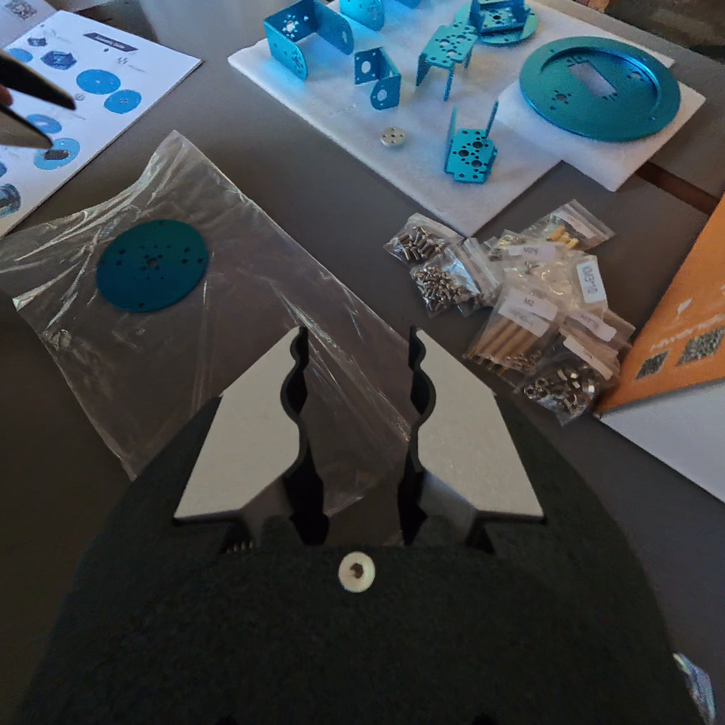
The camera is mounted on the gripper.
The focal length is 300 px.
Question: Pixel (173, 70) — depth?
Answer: 30.3 centimeters

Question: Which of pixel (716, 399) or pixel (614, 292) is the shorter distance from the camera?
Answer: pixel (716, 399)

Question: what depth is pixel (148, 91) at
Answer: 29.4 centimeters

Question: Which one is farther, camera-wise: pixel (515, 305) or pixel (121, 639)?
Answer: pixel (515, 305)

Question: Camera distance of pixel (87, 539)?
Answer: 16.3 centimeters

